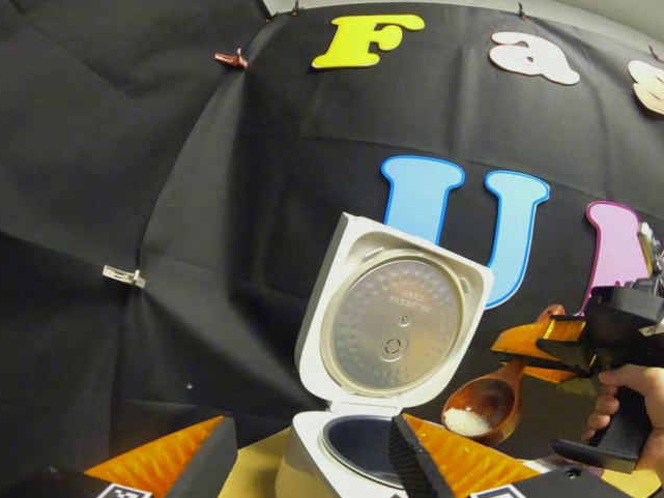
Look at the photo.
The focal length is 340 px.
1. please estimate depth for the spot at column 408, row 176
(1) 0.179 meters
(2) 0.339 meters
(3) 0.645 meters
(3) 0.645 meters
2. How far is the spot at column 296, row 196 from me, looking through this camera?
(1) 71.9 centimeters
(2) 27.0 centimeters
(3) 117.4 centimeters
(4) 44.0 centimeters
(1) 71.9 centimeters
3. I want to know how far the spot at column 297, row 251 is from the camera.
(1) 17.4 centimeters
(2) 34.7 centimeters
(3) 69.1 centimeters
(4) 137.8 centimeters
(3) 69.1 centimeters
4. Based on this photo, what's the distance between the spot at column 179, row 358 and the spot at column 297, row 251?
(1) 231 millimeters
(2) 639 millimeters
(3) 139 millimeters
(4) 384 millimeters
(4) 384 millimeters
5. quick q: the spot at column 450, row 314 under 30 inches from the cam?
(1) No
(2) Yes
(2) Yes
